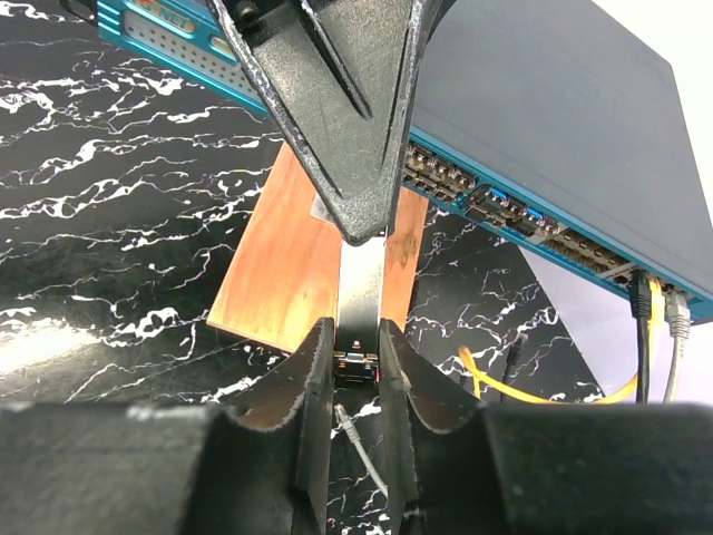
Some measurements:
[request] Could you estimate how far the table at pixel [111, 223] is from the camera?
1) 158 mm
2) 274 mm
3) 475 mm
[reply] 3)
[request] Find the distance between the switch at pixel [524, 89] and the camera.
1) 545 mm
2) 298 mm
[reply] 2)
[request] Determine the additional camera distance of the point at [74, 46] over the point at [108, 380].
1) 123 mm
2) 56 mm
[reply] 1)
[request] Looking at this photo, is the wooden board at pixel [279, 279] farther from the camera than the plug at pixel [359, 295]?
1) Yes
2) No
[reply] 1)
[request] Find the distance between the point at [85, 75] and the camera.
1) 2269 mm
2) 1096 mm
3) 530 mm
4) 4695 mm
[reply] 3)
[request] So is the point at [323, 363] further from the camera than 200 mm, would you say?
1) Yes
2) No
[reply] 2)
[request] From the camera's point of view, is the point at [30, 120] or the point at [547, 318] farther away?
1) the point at [30, 120]
2) the point at [547, 318]
[reply] 2)
